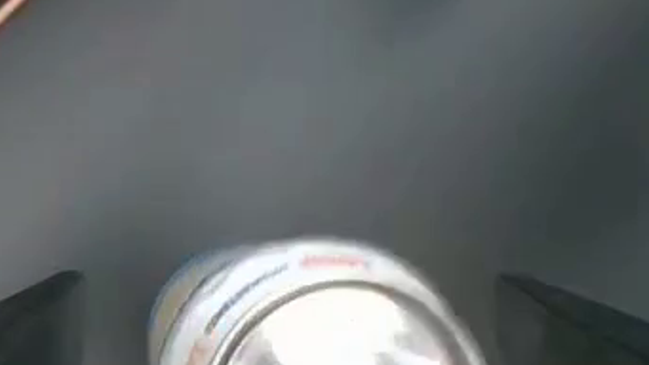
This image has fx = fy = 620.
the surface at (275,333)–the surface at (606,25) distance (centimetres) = 24.7
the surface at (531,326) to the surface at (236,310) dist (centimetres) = 4.8
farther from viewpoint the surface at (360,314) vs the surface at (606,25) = surface at (606,25)
